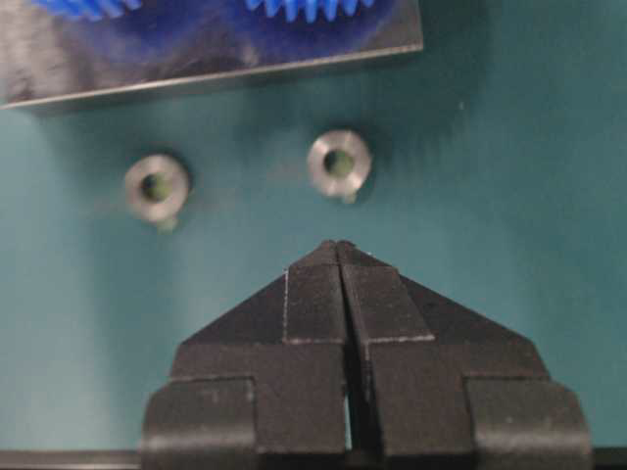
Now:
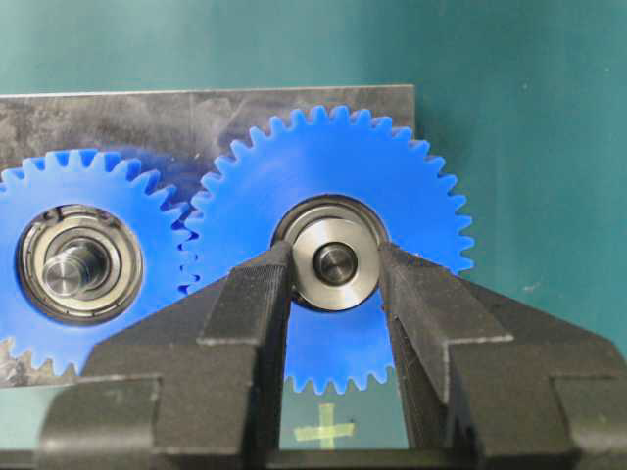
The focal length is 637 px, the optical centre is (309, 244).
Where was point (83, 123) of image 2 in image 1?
out of view
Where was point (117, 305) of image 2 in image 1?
out of view
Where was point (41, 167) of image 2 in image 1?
out of view
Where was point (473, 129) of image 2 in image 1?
out of view
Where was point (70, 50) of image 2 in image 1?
out of view
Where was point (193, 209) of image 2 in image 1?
out of view
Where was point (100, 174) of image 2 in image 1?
out of view
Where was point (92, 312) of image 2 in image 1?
out of view
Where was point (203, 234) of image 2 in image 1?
out of view
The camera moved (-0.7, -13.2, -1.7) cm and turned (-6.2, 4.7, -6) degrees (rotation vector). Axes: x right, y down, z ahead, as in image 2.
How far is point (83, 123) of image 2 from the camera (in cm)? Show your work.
In image 1: out of view, so can't triangulate
Depth by eye ≈ 20.8 cm
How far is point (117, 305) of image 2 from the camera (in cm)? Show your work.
In image 1: out of view, so can't triangulate
Depth by eye ≈ 18.0 cm
